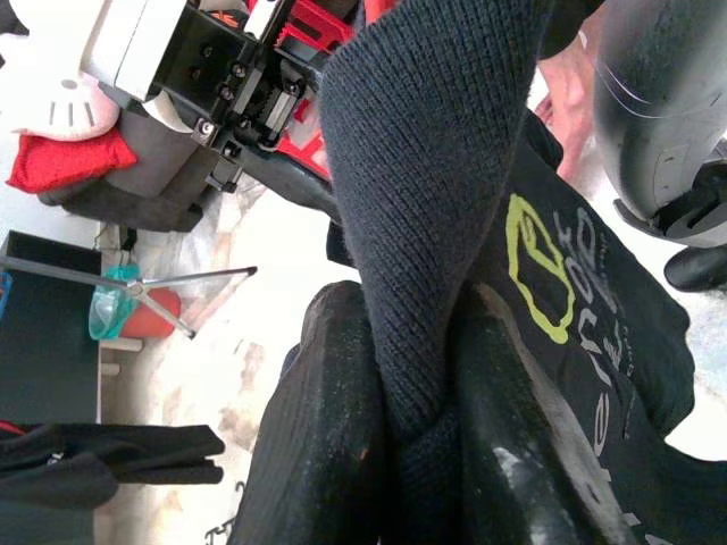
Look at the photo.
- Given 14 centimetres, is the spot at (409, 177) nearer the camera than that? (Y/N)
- Y
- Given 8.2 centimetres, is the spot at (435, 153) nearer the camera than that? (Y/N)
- Y
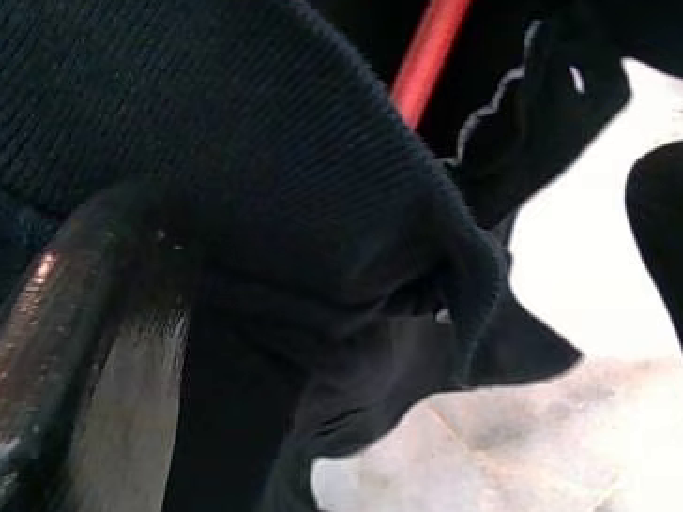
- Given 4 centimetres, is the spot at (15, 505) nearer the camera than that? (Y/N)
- N
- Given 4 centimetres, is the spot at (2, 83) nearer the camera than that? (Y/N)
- N
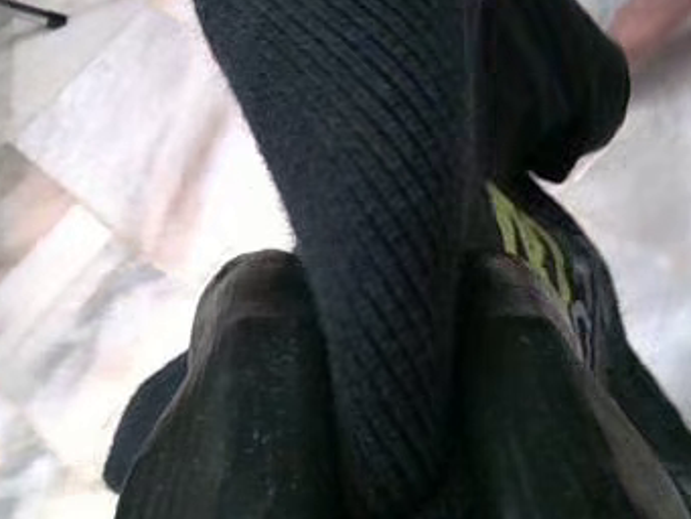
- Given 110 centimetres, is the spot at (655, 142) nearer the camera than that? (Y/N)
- Y
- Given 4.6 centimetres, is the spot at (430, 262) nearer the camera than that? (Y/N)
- N
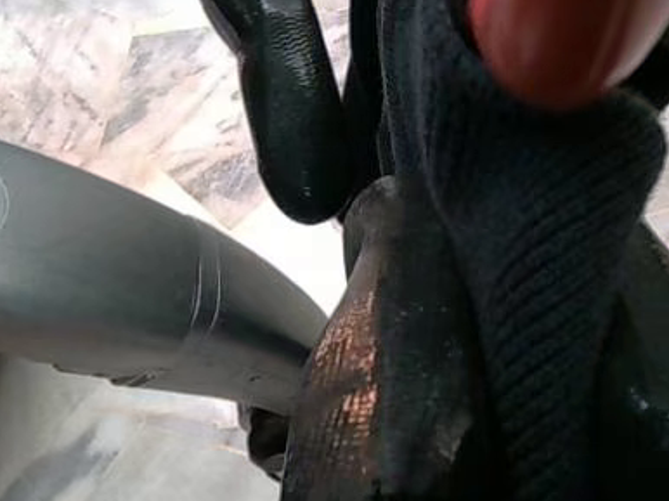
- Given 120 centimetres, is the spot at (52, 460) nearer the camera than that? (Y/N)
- Y
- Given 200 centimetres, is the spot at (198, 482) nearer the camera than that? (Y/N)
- Y
